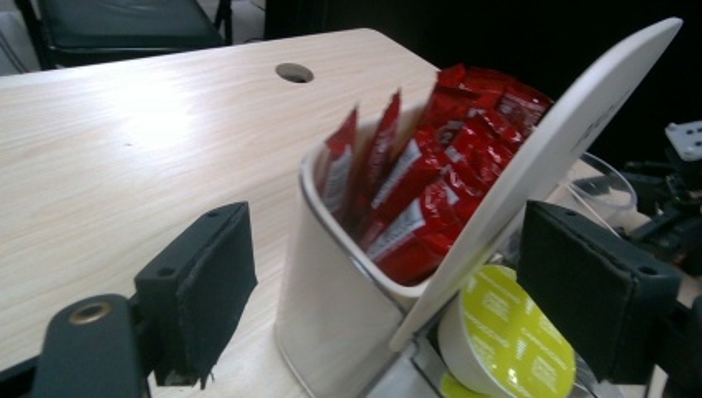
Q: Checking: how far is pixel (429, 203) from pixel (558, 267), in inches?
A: 2.1 inches
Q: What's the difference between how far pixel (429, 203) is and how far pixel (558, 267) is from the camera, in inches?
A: 1.9 inches
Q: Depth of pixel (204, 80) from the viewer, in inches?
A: 15.7 inches
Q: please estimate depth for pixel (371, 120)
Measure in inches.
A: 6.3 inches
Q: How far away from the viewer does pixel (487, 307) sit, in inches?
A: 5.6 inches
